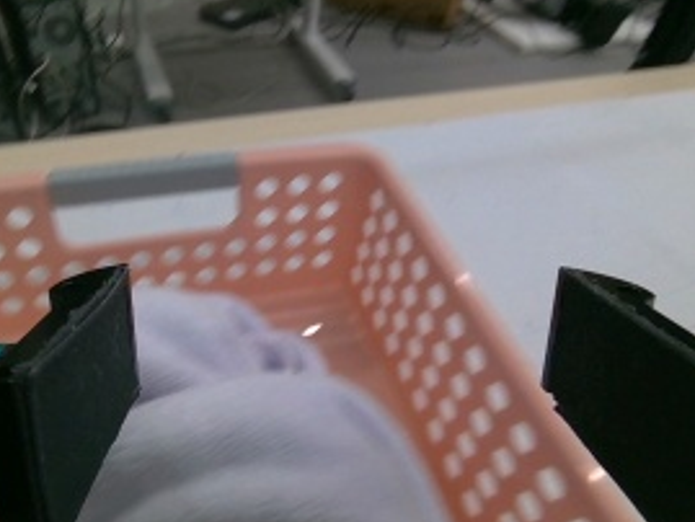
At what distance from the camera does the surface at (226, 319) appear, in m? 0.207 m
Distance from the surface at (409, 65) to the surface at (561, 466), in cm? 204.5 cm
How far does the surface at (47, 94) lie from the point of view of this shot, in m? 1.432 m
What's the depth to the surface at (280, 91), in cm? 181.3 cm
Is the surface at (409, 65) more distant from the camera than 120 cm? Yes
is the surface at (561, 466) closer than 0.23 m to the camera Yes
